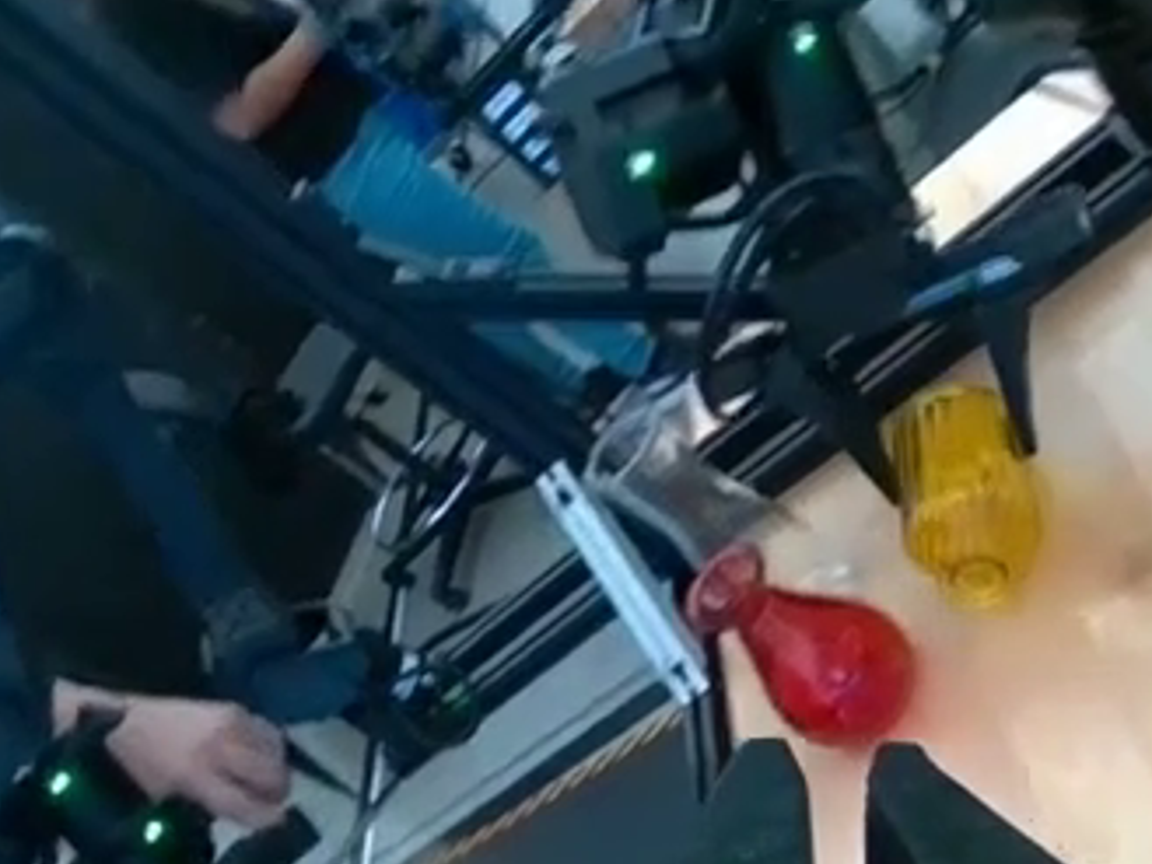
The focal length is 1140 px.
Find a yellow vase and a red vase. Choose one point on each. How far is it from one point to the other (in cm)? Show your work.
Yellow vase: pixel (964, 473), depth ≈ 48.7 cm
Red vase: pixel (831, 648), depth ≈ 49.3 cm
Difference in the image plane ≈ 9.4 cm
Depth difference = 49.3 − 48.7 = 0.6 cm
Total distance = √(difference in the image plane² + depth difference²) = √(9.4² + 0.6²) = 9.4 cm
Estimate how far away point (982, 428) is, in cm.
50.3
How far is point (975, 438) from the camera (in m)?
0.499
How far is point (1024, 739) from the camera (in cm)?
46.4
